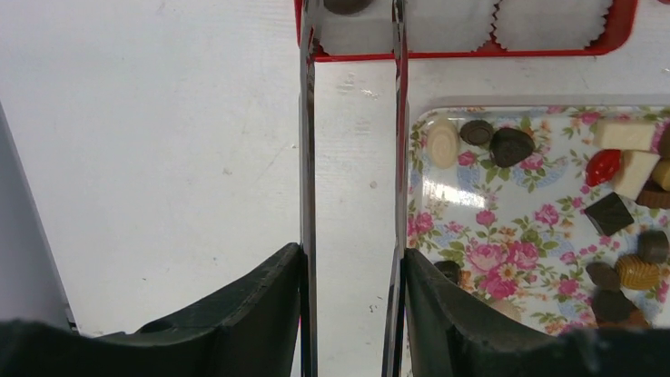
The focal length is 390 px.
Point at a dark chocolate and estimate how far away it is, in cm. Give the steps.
Position in the image: (653, 251)
Opposite edges: (653, 231), (653, 262)
Apparent size = 262 − 231 = 31 px
Actual size ≈ 2.5 cm
Distance from the camera = focal length × actual size / apparent size = 390 × 2.5 / 31 = 31.5 cm
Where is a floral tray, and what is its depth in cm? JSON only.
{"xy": [497, 219], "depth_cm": 33.4}
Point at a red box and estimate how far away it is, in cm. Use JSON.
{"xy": [621, 18], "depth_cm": 23.1}
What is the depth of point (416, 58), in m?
0.280
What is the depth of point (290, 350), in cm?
12.2
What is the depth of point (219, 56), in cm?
32.6
